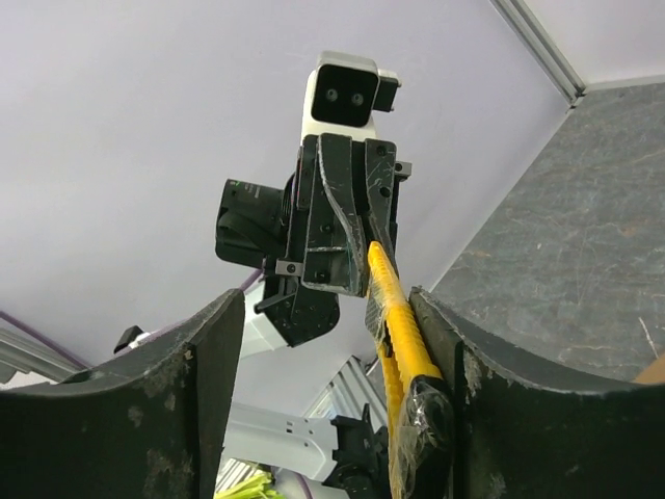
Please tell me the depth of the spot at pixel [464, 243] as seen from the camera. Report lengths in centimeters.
Roughly 80.1 centimeters

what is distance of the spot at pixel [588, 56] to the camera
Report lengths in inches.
Roughly 29.2 inches

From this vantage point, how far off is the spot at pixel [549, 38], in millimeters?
Roughly 766 millimeters

